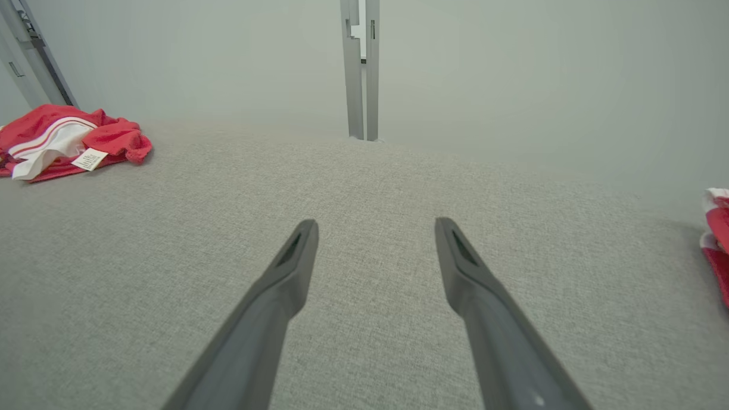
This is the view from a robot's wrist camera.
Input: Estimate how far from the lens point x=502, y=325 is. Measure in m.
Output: About 0.068 m.
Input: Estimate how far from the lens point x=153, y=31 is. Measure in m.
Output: About 0.789 m.
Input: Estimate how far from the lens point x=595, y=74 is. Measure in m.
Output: About 0.534 m.
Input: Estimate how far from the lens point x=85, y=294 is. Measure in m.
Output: About 0.218 m.
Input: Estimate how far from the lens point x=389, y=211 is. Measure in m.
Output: About 0.283 m.
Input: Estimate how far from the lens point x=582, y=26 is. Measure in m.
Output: About 0.502 m.
